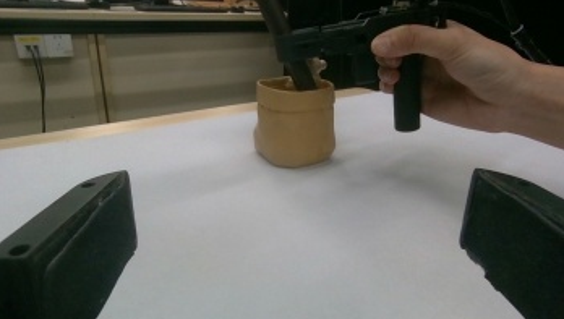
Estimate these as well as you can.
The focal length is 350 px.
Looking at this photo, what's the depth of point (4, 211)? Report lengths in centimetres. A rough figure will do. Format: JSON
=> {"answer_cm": 25}
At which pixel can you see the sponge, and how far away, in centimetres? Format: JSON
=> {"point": null, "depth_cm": null}
